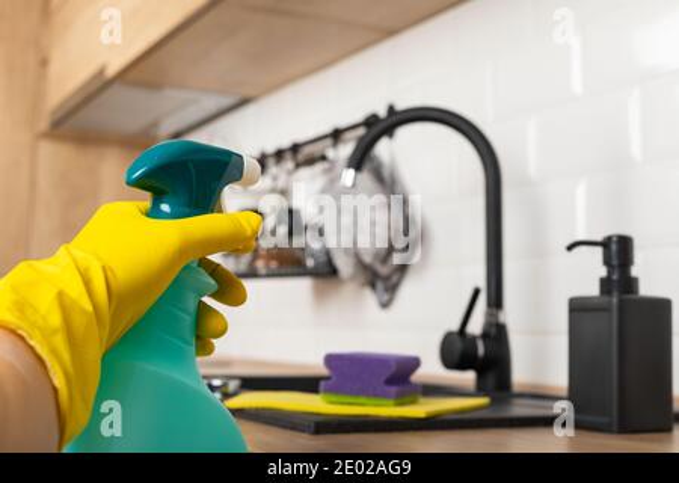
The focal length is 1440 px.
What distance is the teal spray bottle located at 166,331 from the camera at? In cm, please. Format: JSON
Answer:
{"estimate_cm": 96.7}
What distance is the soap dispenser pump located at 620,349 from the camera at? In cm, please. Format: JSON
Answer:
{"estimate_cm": 133.5}
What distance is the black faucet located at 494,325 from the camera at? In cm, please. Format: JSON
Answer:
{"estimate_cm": 164.7}
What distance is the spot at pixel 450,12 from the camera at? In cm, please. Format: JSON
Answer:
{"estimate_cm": 198.7}
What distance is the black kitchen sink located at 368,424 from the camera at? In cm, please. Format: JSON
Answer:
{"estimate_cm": 131.5}
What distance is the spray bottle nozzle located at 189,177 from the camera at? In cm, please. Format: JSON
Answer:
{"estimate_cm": 98.0}
